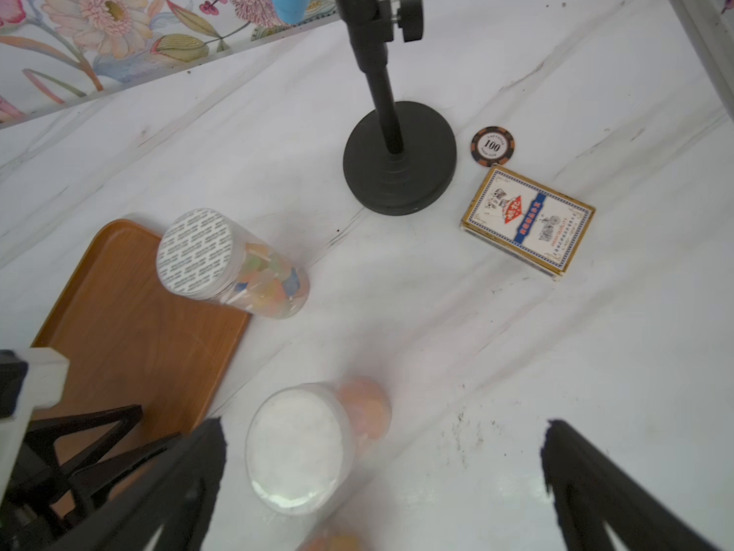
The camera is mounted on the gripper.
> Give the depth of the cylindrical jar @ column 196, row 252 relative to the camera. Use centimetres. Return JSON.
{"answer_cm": 20.8}
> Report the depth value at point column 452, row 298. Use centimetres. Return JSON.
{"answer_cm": 27.9}
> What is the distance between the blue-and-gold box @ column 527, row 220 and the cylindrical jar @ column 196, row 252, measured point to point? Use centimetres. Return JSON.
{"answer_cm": 24.3}
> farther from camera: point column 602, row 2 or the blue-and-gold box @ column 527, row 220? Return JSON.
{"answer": "point column 602, row 2"}
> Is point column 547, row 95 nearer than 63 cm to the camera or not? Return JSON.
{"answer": true}
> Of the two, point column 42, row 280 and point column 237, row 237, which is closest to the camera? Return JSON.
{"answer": "point column 237, row 237"}
